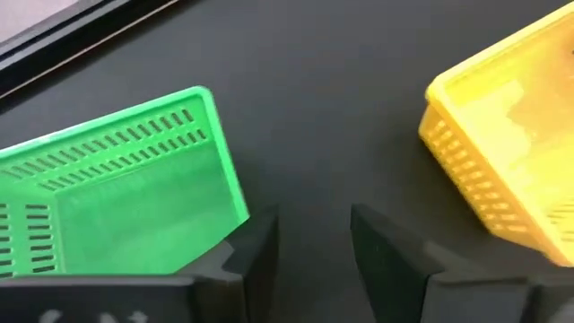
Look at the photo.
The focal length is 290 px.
L/R of the green basket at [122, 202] w.r.t. gripper:
left
remaining end effector advance to the green basket:
10.8 cm
